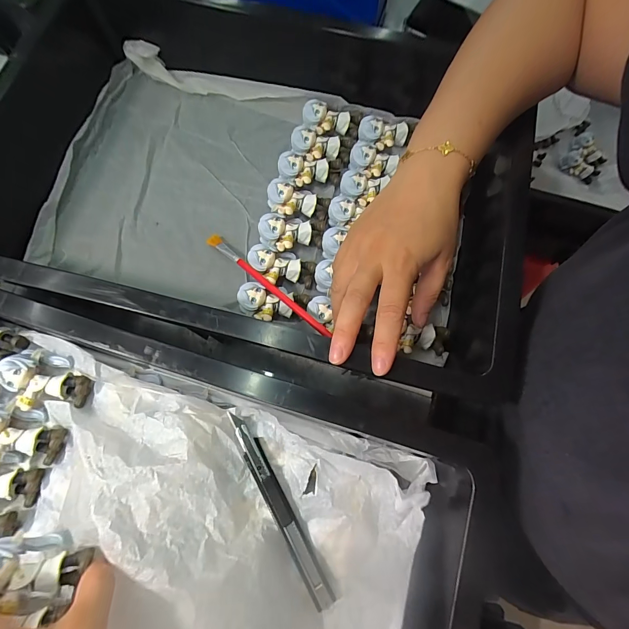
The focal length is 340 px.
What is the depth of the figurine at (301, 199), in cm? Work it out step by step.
Edge pixels: (267, 188), (325, 212)
Actual size across the line of sight ≈ 6.3 cm
Size in the image = √((325 − 267)² + (212 − 188)²) = 63 px
Distance = focal length × actual size / size in the image = 340 × 6.3 / 63 = 34.0 cm
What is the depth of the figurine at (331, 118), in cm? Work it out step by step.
Edge pixels: (302, 113), (357, 128)
Actual size across the line of sight ≈ 6.2 cm
Size in the image = √((357 − 302)² + (128 − 113)²) = 57 px
Distance = focal length × actual size / size in the image = 340 × 6.2 / 57 = 37.0 cm
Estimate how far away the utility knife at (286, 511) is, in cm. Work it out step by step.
Edge pixels: (236, 415), (329, 607)
Actual size across the line of sight ≈ 15.8 cm
Size in the image = √((329 − 236)² + (607 − 415)²) = 213 px
Distance = focal length × actual size / size in the image = 340 × 15.8 / 213 = 25.2 cm
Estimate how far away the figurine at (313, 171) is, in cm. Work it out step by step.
Edge pixels: (277, 166), (340, 175)
Actual size across the line of sight ≈ 6.5 cm
Size in the image = √((340 − 277)² + (175 − 166)²) = 64 px
Distance = focal length × actual size / size in the image = 340 × 6.5 / 64 = 34.5 cm
